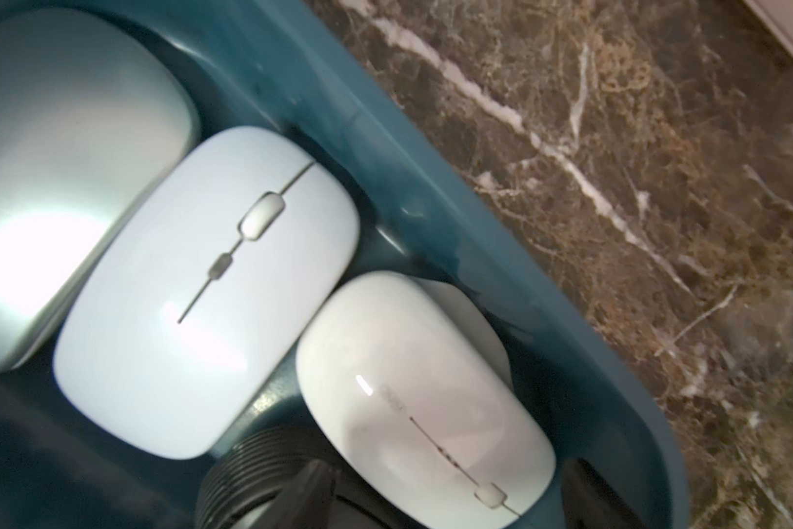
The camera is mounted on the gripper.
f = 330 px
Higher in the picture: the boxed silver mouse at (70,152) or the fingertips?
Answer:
the boxed silver mouse at (70,152)
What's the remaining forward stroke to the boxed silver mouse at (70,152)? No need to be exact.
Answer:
approx. 4 cm
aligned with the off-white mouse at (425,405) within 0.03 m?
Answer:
yes
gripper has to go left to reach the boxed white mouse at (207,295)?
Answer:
yes
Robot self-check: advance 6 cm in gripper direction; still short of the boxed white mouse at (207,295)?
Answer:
no
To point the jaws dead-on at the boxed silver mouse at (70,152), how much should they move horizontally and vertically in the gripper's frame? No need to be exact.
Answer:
left by 11 cm and up by 8 cm
